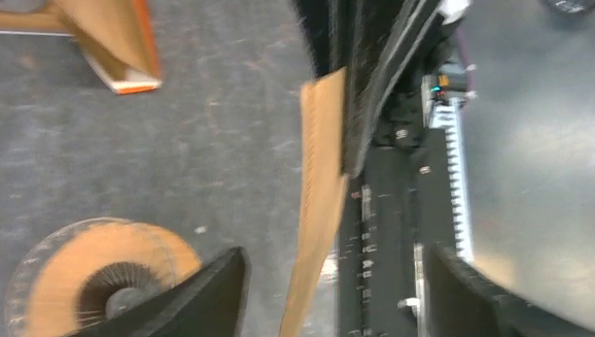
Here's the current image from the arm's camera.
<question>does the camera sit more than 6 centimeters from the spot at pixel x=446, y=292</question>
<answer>yes</answer>
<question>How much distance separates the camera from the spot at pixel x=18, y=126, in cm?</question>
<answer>about 52.9 centimeters</answer>
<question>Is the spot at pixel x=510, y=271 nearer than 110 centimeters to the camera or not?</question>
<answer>yes</answer>
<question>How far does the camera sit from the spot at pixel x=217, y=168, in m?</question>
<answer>about 0.526 meters</answer>
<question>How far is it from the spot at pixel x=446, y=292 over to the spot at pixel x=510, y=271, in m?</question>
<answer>about 0.435 meters</answer>
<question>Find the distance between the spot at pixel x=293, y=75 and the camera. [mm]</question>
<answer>about 585 millimeters</answer>
